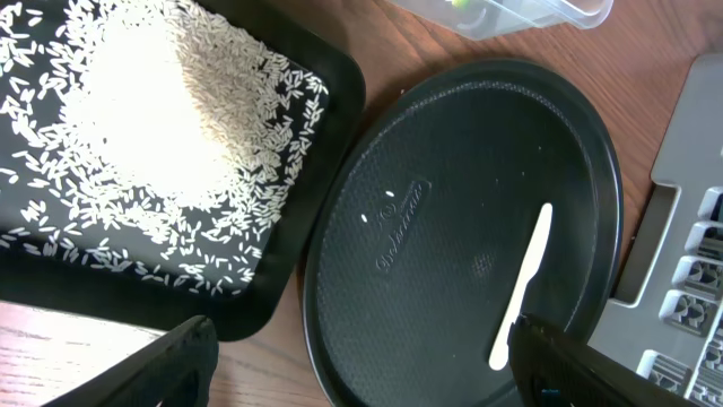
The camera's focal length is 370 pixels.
Could you work out how far sideways the hand must move to line up with the small black tray located at 46,283, in m? Reply in plain English. Answer: The sideways correction needed to align the end effector with the small black tray located at 46,283 is 0.173 meters left.
Along the line the hand is pointing, how far ahead of the fingertips does the small black tray located at 46,283 lie, in m? Reply in plain English. Answer: Along the gripper's pointing direction, the small black tray located at 46,283 lies ahead of the fingertips by 0.088 meters.
